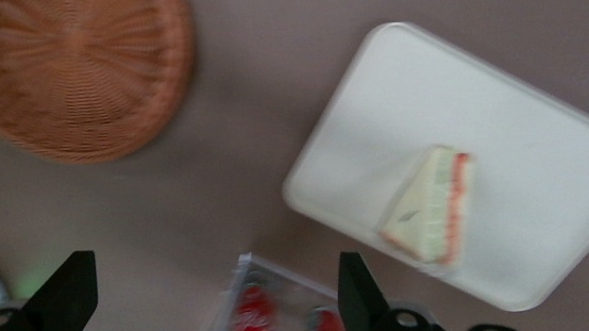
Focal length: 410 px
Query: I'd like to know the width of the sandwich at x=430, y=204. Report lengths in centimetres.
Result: 9
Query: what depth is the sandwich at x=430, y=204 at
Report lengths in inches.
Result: 18
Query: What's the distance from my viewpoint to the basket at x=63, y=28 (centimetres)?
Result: 50
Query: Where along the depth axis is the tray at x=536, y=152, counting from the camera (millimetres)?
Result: 494
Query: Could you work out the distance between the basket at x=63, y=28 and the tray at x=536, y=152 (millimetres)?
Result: 592
